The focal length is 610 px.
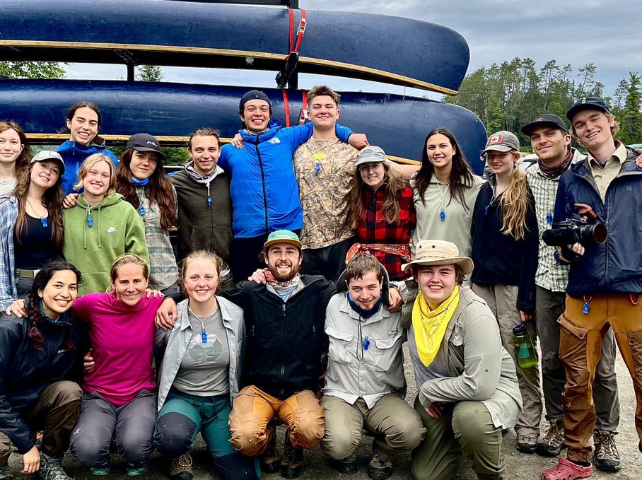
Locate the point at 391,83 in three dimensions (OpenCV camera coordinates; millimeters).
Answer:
(683, -1521, 5799)

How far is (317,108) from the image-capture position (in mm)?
4058

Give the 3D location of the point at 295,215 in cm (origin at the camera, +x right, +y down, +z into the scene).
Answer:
(-17, -17, 398)

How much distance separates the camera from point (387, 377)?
3334mm

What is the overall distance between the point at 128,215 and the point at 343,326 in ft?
4.72

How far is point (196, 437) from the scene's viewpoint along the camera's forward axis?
3565 millimetres

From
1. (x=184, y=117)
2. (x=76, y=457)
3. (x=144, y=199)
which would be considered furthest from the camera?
(x=184, y=117)

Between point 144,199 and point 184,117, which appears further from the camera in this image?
point 184,117

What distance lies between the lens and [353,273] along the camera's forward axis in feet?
10.6

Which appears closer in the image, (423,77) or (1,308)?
(1,308)

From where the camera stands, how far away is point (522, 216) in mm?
3451

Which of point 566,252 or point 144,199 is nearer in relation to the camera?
point 566,252

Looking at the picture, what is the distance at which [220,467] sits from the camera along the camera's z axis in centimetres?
313

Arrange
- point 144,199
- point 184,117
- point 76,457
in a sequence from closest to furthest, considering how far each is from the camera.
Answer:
1. point 76,457
2. point 144,199
3. point 184,117

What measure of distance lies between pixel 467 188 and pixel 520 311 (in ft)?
2.61

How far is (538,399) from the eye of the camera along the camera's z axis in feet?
11.9

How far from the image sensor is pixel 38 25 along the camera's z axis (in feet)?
16.7

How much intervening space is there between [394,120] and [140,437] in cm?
356

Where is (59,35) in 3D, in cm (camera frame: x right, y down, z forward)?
(-226, -177, 512)

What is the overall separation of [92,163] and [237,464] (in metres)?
1.86

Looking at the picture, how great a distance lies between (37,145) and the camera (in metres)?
5.44

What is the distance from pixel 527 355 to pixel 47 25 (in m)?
4.61

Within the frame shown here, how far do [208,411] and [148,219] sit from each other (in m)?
1.25
